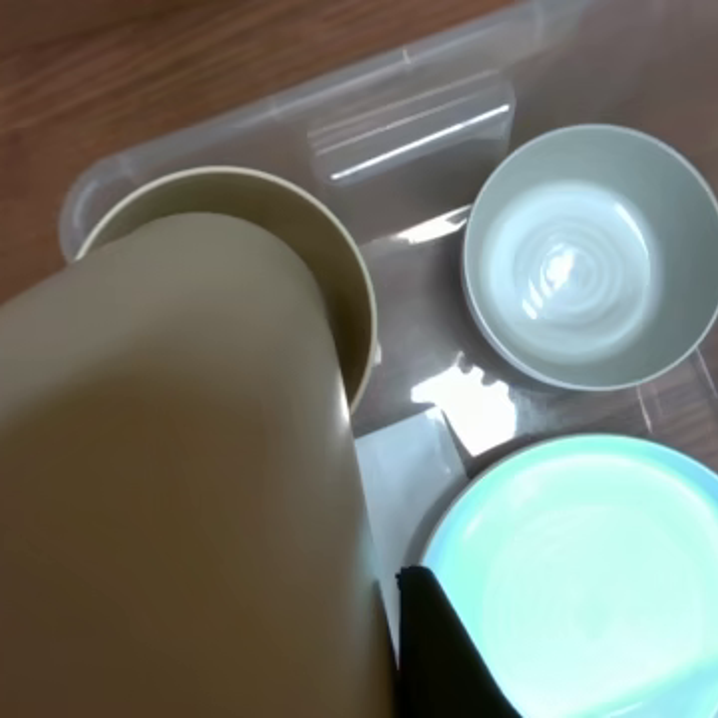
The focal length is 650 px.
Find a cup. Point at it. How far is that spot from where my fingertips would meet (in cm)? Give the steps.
Where the fingertips would meet: at (383, 590), depth ≈ 9.5 cm
Cup: at (597, 232), depth ≈ 33.4 cm
Forward = object depth − fingertip depth = 33.4 − 9.5 = 23.9 cm
Right of the fingertips ≈ 10.8 cm
Down from the fingertips ≈ -10.0 cm
Straight-line distance = √(forward² + right² + down²) = √(23.9² + 10.8² + (-10.0)²) = 28.1 cm
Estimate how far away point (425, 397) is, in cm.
35.6
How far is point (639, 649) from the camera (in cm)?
33.2
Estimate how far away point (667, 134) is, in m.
0.311
